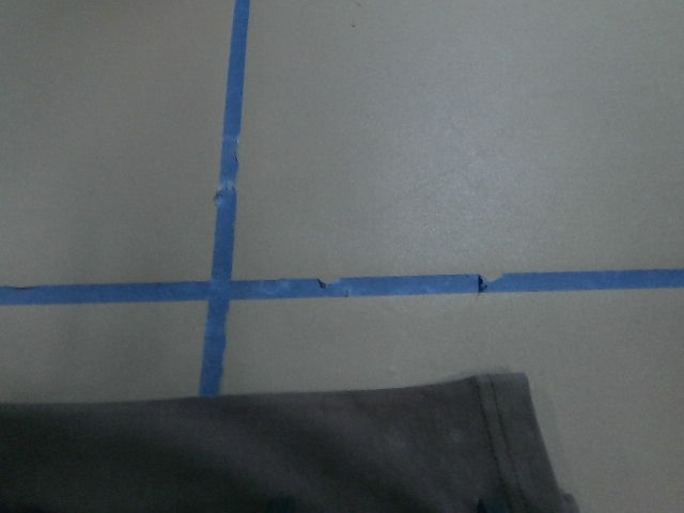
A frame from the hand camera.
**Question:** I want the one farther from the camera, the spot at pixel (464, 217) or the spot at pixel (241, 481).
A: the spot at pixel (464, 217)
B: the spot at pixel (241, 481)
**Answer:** A: the spot at pixel (464, 217)

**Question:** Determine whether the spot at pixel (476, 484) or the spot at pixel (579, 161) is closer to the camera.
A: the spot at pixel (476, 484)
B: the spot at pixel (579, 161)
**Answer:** A: the spot at pixel (476, 484)

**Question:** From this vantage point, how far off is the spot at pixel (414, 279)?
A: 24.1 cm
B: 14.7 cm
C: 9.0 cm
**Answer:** A: 24.1 cm

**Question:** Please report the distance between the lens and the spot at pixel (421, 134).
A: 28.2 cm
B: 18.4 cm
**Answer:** A: 28.2 cm

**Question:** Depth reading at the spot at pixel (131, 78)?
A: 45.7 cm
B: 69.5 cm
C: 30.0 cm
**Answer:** C: 30.0 cm

